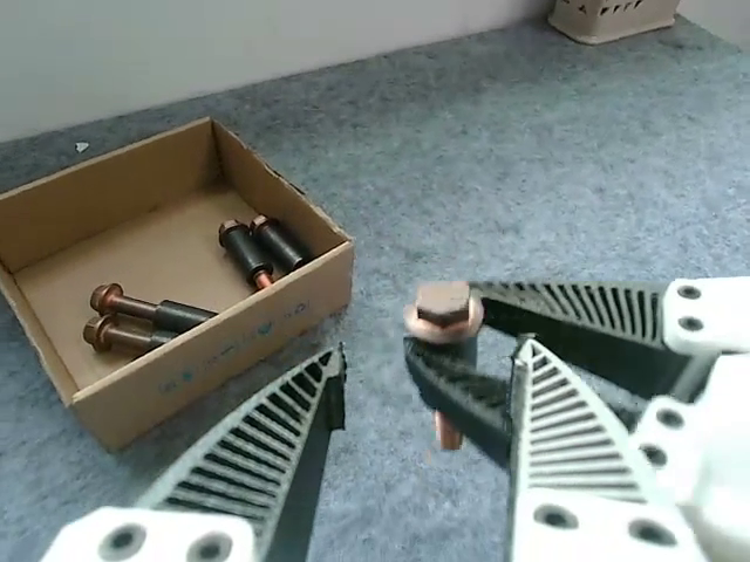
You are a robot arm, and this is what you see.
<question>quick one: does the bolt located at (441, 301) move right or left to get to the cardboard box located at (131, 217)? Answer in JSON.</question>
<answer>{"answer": "left"}</answer>
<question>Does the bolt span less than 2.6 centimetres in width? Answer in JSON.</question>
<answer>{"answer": true}</answer>
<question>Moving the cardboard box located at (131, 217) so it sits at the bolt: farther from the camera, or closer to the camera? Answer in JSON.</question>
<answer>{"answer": "closer"}</answer>
